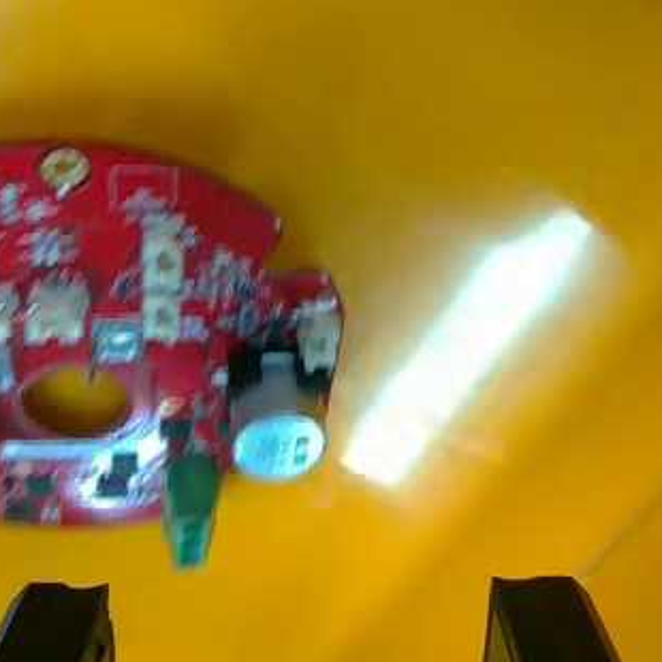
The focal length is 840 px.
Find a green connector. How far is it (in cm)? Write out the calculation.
Location: (191, 502)
Opposite edges: (192, 455), (192, 566)
Span in the image = 566 - 455 = 111 px
Actual span ~ 2.0 cm
Distance from the camera = focal length * actual span / span in the image = 840 * 2.0 / 111 = 15.1 cm
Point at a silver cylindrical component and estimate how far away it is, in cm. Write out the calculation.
Location: (272, 428)
Opposite edges: (278, 353), (278, 479)
Span in the image = 479 - 353 = 126 px
Actual span ~ 2.1 cm
Distance from the camera = focal length * actual span / span in the image = 840 * 2.1 / 126 = 14.0 cm
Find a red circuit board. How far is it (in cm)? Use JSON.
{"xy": [33, 227], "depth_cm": 12.8}
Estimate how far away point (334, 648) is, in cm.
20.2
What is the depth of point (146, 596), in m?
0.186
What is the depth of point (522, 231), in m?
0.156
